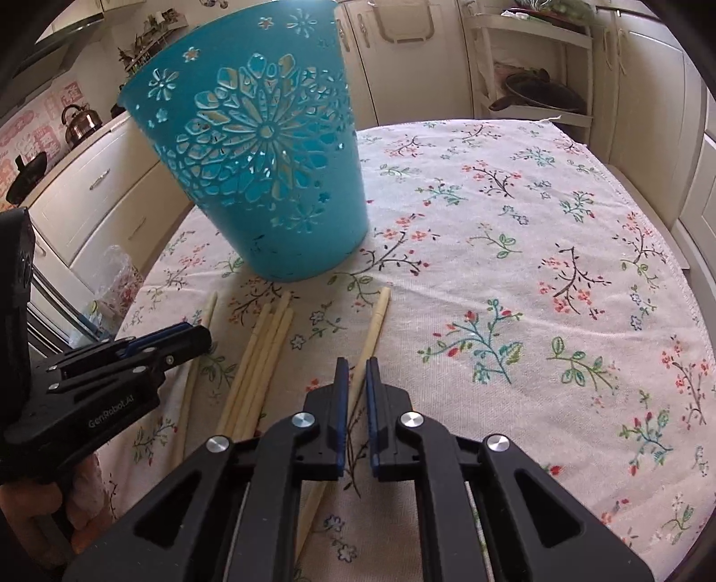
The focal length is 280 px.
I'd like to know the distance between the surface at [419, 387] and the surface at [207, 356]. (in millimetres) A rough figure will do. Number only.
133
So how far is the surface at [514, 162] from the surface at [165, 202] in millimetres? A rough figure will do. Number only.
1526
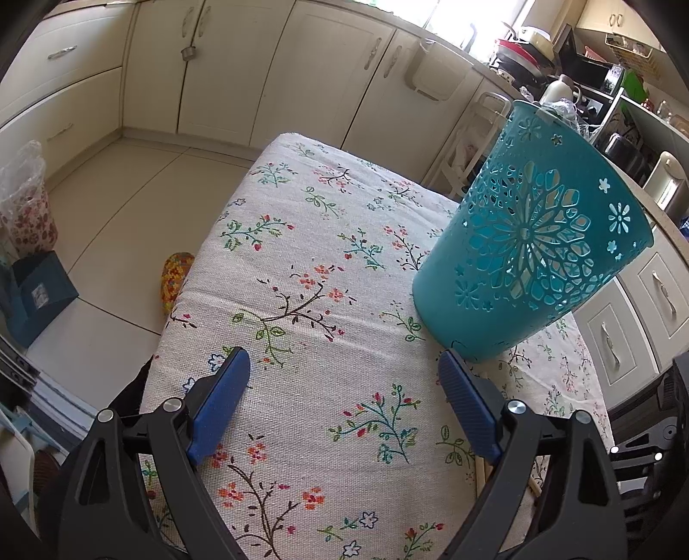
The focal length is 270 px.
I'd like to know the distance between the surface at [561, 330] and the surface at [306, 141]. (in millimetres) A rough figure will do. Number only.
430
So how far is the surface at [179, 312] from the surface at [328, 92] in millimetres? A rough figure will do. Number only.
973
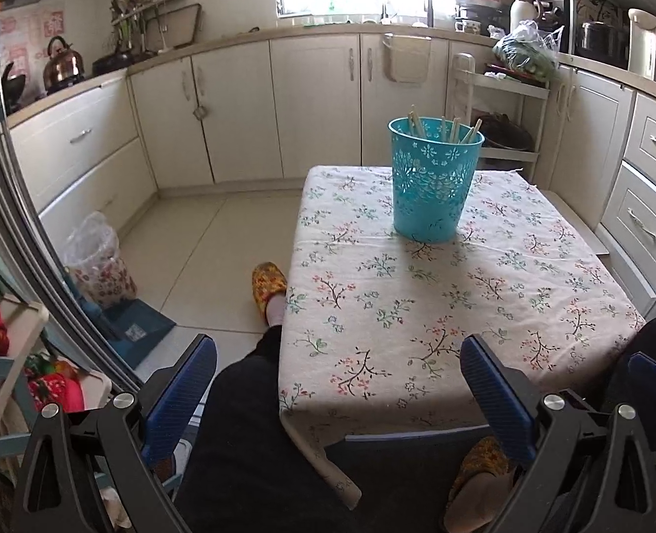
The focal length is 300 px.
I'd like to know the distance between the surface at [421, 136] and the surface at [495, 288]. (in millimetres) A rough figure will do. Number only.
242
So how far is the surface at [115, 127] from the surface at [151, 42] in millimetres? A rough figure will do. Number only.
693
